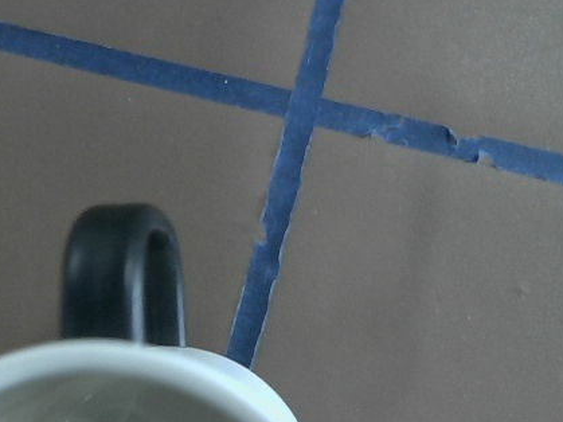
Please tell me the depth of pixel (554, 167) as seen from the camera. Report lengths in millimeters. 210
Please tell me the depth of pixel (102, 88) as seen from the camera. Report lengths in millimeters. 215
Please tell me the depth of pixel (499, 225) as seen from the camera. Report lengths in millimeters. 210
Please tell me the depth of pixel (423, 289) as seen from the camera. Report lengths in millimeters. 207
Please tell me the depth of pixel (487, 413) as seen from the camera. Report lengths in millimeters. 202
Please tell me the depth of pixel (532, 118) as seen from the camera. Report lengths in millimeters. 211
